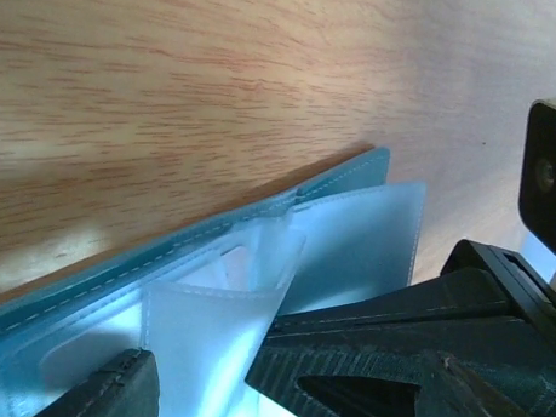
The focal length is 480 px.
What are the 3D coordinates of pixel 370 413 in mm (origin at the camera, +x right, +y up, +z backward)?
(27, -61, -140)

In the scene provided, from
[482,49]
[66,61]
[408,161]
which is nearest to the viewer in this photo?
[66,61]

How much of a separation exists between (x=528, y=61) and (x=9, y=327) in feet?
1.138

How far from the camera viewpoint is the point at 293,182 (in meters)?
0.137

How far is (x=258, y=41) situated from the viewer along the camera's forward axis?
4.21 inches

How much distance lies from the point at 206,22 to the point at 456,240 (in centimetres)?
27.1

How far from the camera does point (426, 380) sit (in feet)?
0.307

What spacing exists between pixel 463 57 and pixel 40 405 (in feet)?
0.693

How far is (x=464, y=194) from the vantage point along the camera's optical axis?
11.76 inches

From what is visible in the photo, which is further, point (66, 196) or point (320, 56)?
point (320, 56)

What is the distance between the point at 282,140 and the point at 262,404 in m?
0.084

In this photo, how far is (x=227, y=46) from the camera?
0.328 feet

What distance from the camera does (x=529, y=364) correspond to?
118 mm

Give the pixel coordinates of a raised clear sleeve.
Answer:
(208, 309)

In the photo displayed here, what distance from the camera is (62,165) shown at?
79 mm

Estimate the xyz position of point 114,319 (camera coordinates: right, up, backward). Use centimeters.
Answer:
(-3.2, -2.2, -9.4)

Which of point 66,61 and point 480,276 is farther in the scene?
point 480,276

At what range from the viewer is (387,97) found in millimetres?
167
